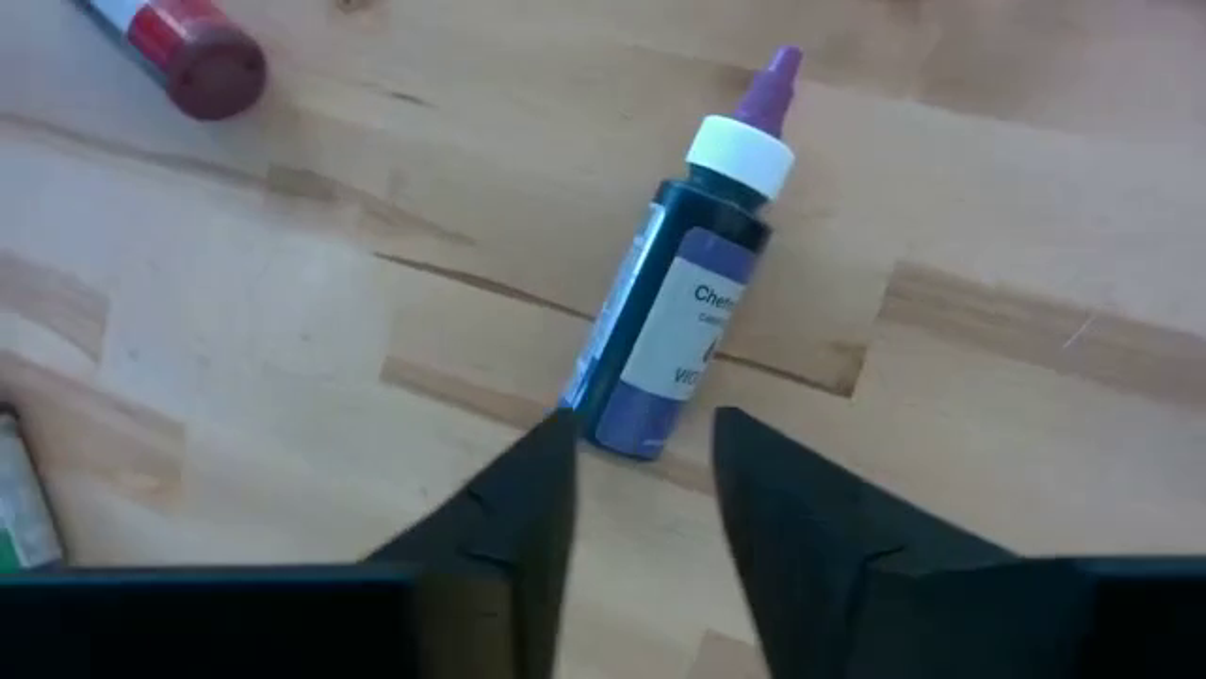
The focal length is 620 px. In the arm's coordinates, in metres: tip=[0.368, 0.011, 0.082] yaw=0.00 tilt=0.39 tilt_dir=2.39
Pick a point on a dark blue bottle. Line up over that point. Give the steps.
Dark blue bottle: at (673, 338)
Where the gripper would land: (706, 376)
Error right in the image ≈ -0.007 m
Error up in the image ≈ 0.011 m
Image right, in the arm's axes = (cos(yaw), sin(yaw)) = (cos(0.00), sin(0.00)) = (1.000, 0.000)
Image up, in the arm's axes = (-sin(yaw), cos(yaw)) = (0.000, 1.000)
Move = error right × image right + error up × image up = -0.007 × (1.000, 0.000) + 0.011 × (0.000, 1.000) = (-0.007, 0.011) m
Target = tip + move = (0.368, 0.011) + (-0.007, 0.011) = (0.361, 0.022) m
Length of the move = √((-0.007)² + 0.011²) = 0.013 m
Lined up already (within 0.02 m)? 0.013 < 0.02, so yes
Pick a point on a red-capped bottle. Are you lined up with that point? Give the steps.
Red-capped bottle: at (179, 38)
Where the gripper would land: (706, 376)
Error right in the image ≈ -0.171 m
Error up in the image ≈ 0.106 m
Image right, in the arm's axes = (cos(yaw), sin(yaw)) = (cos(0.00), sin(0.00)) = (1.000, 0.000)
Image up, in the arm's axes = (-sin(yaw), cos(yaw)) = (0.000, 1.000)
Move = error right × image right + error up × image up = -0.171 × (1.000, 0.000) + 0.106 × (0.000, 1.000) = (-0.171, 0.106) m
Target = tip + move = (0.368, 0.011) + (-0.171, 0.106) = (0.197, 0.117) m
Length of the move = √((-0.171)² + 0.106²) = 0.201 m
Lined up (within 0.02 m)? 0.201 ≥ 0.02, so no
